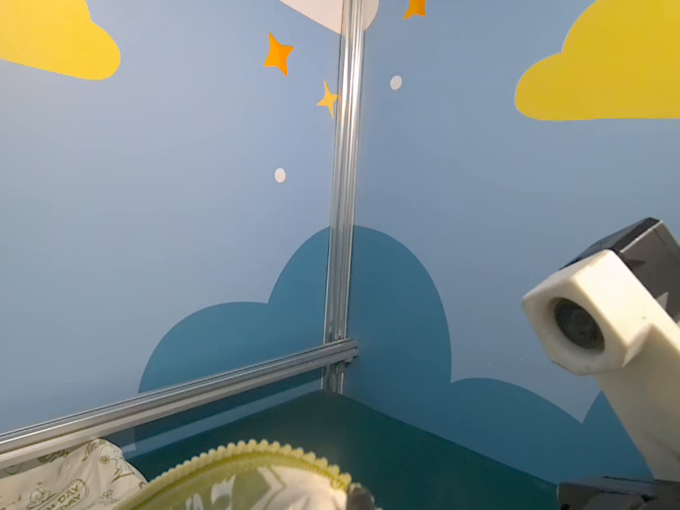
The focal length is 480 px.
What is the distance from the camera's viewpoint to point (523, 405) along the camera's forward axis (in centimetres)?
77.2

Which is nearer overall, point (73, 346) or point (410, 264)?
point (73, 346)

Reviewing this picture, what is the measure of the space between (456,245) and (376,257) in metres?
0.168

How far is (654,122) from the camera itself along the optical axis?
656 mm

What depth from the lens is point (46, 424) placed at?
577mm

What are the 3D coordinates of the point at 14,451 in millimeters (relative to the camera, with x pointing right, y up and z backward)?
(-368, -206, -540)

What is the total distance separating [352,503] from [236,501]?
32mm

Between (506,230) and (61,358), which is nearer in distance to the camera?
(61,358)

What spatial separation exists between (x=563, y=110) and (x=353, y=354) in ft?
1.828

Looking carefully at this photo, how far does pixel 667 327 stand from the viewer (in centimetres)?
14.6

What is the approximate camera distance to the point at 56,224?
57.6cm

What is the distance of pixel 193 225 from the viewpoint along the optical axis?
72.2 centimetres

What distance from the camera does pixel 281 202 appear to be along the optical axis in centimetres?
85.4

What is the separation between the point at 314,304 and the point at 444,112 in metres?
0.419

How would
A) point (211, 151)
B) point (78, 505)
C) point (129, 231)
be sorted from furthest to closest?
point (211, 151)
point (129, 231)
point (78, 505)

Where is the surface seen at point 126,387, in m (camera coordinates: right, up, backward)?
(-0.301, -0.174, -0.672)

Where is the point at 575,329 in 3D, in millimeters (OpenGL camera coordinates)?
(79, -24, -162)

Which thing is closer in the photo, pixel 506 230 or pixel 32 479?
pixel 32 479

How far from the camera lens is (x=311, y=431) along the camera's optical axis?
786 mm

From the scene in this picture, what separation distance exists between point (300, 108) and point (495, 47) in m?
0.349

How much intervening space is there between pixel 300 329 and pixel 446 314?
0.920ft

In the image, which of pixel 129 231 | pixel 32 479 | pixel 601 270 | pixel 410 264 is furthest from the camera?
pixel 410 264

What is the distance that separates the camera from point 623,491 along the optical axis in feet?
0.534
